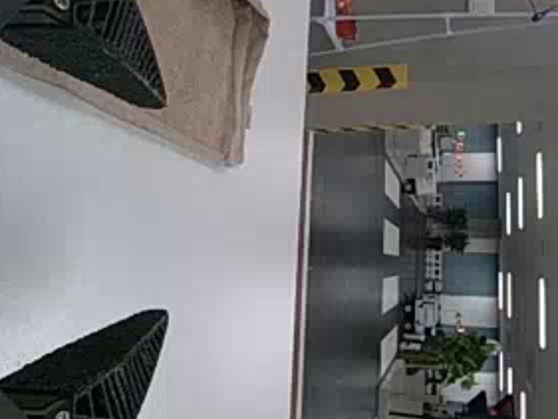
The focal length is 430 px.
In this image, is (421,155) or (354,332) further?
(421,155)

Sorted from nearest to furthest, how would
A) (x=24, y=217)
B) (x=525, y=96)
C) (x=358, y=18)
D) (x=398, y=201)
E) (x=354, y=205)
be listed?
(x=24, y=217) < (x=358, y=18) < (x=525, y=96) < (x=354, y=205) < (x=398, y=201)

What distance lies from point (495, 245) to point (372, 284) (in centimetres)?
626.0

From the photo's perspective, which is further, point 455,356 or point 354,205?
point 455,356

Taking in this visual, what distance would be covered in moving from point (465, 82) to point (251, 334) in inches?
79.94

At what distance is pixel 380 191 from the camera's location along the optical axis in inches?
244.91

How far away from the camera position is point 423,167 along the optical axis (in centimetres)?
867.8

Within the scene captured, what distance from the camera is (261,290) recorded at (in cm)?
51.9

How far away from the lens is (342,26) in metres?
2.092

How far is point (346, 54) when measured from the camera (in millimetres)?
2223

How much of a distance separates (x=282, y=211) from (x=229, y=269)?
0.493 feet

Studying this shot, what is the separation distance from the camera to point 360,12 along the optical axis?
88.41 inches

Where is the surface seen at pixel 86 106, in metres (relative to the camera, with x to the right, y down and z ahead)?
(-0.120, -0.065, 0.287)

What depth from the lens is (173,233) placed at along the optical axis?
1.207ft

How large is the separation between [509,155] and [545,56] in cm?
859.2

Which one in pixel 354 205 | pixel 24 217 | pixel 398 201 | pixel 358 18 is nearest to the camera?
pixel 24 217

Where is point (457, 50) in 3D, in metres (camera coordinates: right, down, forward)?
(0.878, -0.784, 2.019)

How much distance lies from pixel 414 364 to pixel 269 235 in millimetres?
8490

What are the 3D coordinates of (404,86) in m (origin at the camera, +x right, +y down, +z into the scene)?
(0.652, -0.642, 2.177)

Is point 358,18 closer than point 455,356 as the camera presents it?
Yes

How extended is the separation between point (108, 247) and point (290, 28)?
1.407 feet

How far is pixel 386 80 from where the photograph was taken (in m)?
2.175

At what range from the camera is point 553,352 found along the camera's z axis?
6.691 m
